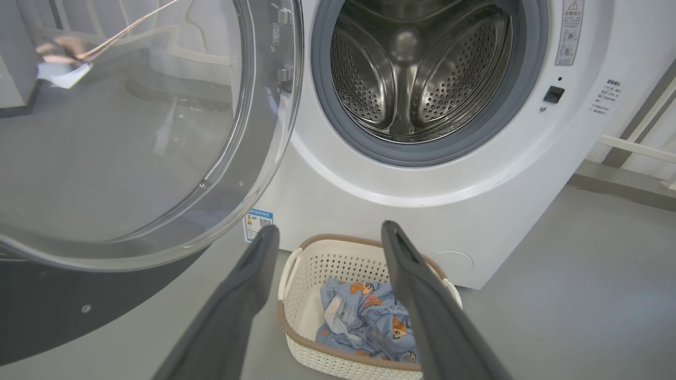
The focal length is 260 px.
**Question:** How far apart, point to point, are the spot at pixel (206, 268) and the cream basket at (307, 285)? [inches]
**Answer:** 8.8

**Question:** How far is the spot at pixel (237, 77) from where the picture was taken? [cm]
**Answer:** 27.3

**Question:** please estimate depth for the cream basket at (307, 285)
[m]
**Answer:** 0.532

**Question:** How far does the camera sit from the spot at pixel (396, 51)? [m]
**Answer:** 0.621

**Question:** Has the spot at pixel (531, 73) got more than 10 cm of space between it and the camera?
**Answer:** Yes.

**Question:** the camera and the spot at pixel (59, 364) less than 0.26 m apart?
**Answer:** No.

